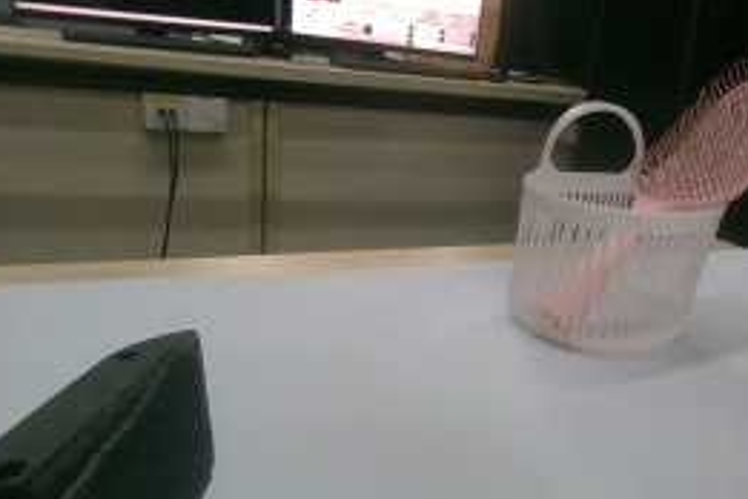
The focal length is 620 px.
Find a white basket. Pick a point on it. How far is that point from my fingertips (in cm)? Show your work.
Where the fingertips would meet: pixel (487, 356), depth ≈ 11.4 cm
White basket: pixel (609, 262), depth ≈ 35.7 cm
Ahead = object depth − fingertip depth = 35.7 − 11.4 = 24.3 cm
Right of the fingertips ≈ 9.1 cm
Down from the fingertips ≈ -3.8 cm
Straight-line distance = √(ahead² + right² + down²) = √(24.3² + 9.1² + (-3.8)²) = 26.2 cm
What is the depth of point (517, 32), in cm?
201.0
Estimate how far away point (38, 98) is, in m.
1.22
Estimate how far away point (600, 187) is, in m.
0.43
